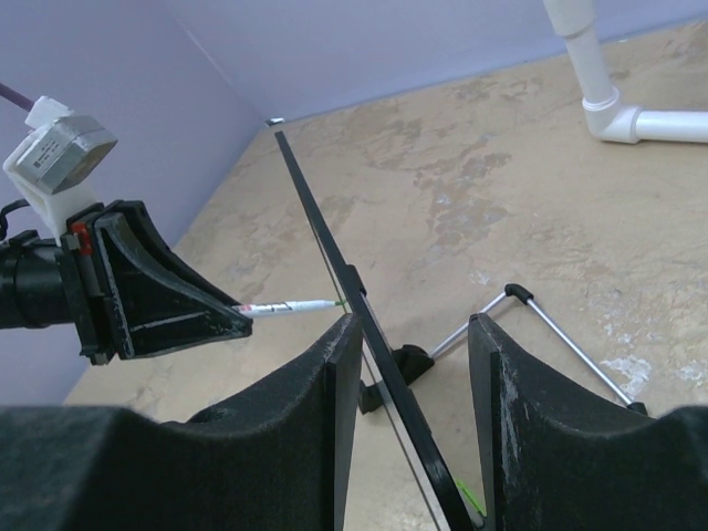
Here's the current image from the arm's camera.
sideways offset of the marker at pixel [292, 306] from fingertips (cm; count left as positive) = 10
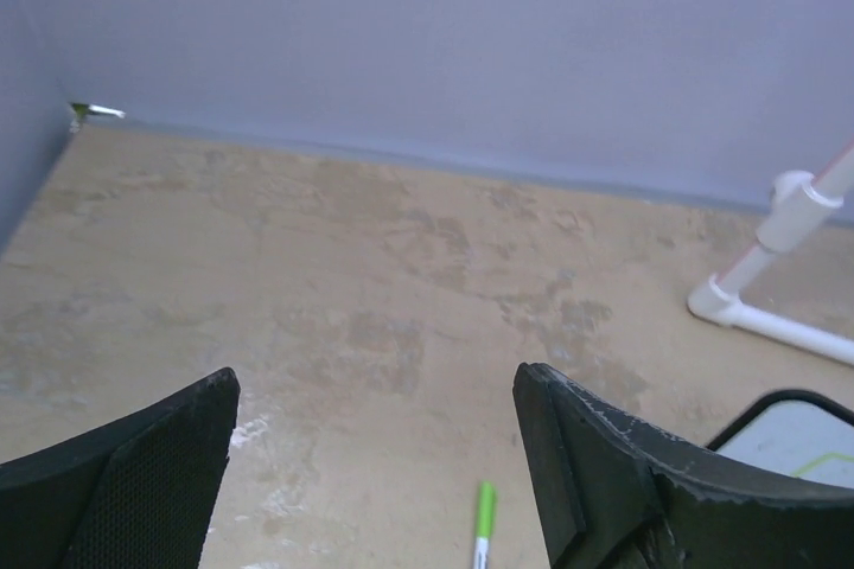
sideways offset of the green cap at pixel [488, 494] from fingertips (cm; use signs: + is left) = -7
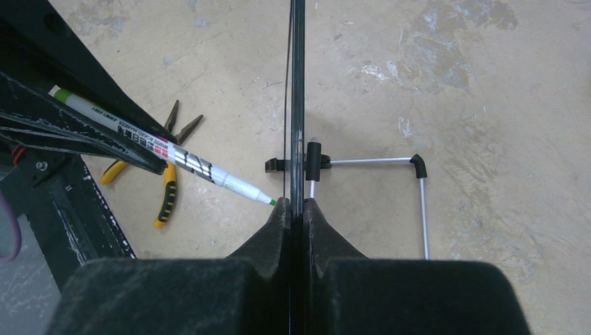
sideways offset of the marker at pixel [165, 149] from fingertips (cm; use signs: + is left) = 7
